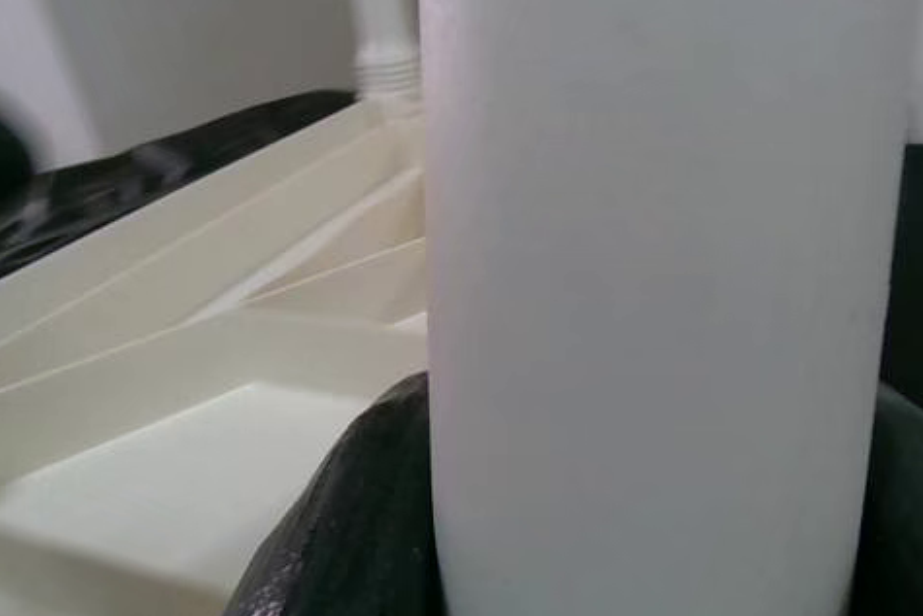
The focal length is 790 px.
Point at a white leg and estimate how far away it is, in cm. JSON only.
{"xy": [669, 49], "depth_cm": 5.4}
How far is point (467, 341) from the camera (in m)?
0.062
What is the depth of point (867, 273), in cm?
6.1
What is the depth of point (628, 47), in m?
0.054
